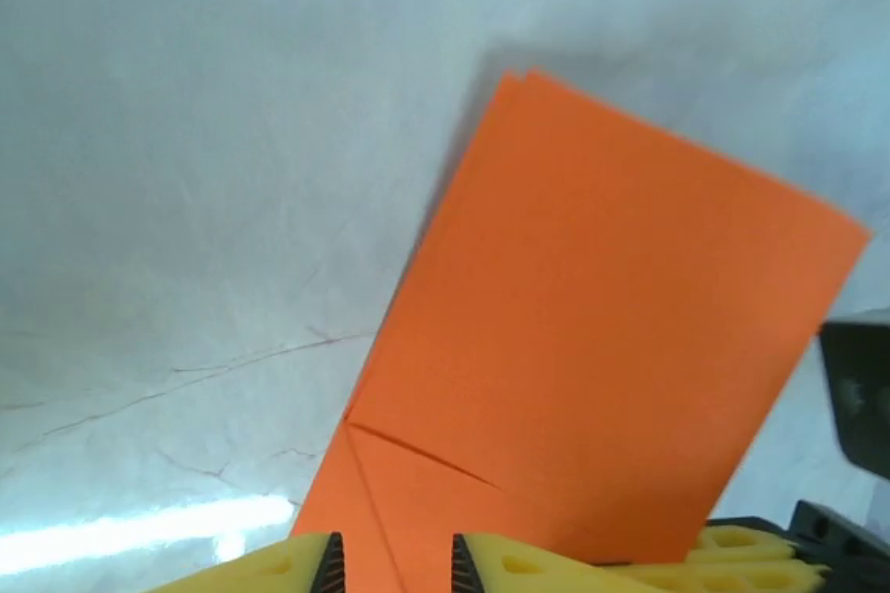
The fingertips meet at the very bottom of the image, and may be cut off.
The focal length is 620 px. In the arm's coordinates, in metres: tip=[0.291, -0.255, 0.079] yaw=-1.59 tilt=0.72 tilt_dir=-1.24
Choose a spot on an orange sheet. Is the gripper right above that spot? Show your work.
Orange sheet: pixel (615, 293)
Spot straight below the gripper: (227, 444)
Offset right in the picture ≈ 0.084 m
Offset up in the picture ≈ 0.030 m
Picture right, in the arm's axes = (cos(yaw), sin(yaw)) = (cos(-1.59), sin(-1.59)) = (-0.019, -1.000)
Picture up, in the arm's axes = (-sin(yaw), cos(yaw)) = (1.000, -0.019)
Move = offset right * picture right + offset up * picture up = 0.084 * (-0.019, -1.000) + 0.030 * (1.000, -0.019) = (0.028, -0.085) m
Target = tip + move = (0.291, -0.255) + (0.028, -0.085) = (0.319, -0.340) m
Distance to move = sqrt(0.028^2 + (-0.085)^2) = 0.089 m
Lined up (within 0.02 m)? 0.089 >= 0.02, so no
